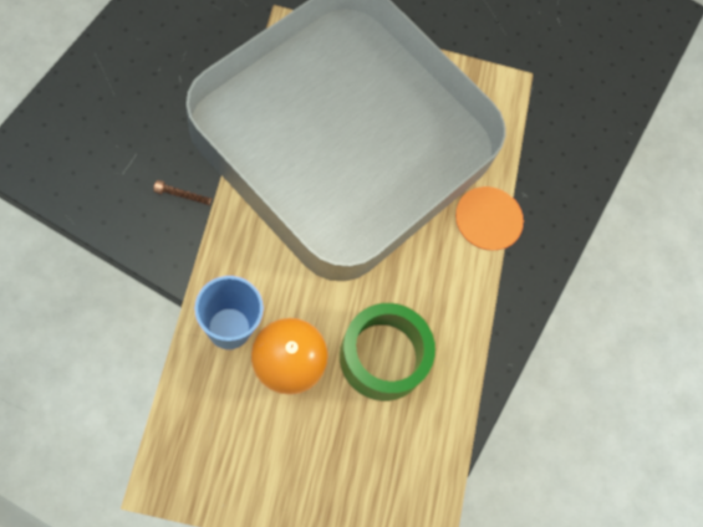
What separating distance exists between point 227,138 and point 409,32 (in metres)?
0.272

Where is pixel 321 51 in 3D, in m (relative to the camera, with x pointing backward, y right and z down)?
(-1.132, -0.039, -0.276)

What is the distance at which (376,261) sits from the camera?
3.343ft

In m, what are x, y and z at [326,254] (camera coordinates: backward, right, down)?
(-1.037, -0.030, -0.011)

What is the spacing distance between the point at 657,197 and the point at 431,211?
1.016 meters

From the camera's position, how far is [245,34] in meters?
1.132

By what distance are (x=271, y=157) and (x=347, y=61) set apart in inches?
6.79

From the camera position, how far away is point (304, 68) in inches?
44.07

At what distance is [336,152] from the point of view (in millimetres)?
1085

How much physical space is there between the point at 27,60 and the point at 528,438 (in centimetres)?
125.1

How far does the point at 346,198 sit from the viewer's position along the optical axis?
1065mm

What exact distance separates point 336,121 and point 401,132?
8.3 cm

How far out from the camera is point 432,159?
3.605 feet

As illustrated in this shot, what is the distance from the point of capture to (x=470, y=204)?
1083 millimetres

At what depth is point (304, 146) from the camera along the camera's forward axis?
3.550ft

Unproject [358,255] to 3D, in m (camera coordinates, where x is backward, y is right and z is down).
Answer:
(-1.042, 0.009, -0.010)

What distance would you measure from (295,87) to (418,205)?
0.219 metres

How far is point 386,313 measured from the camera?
974 millimetres
